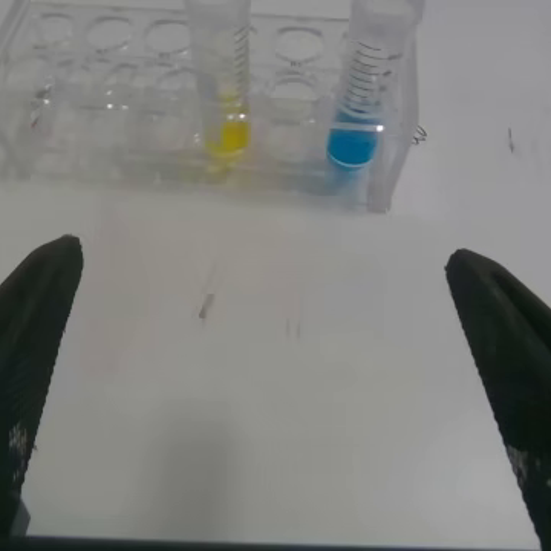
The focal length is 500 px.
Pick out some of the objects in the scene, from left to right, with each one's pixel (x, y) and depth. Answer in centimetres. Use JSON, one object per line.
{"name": "tube with yellow liquid", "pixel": [219, 29], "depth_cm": 22.9}
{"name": "tube with blue liquid", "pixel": [380, 31], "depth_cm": 21.1}

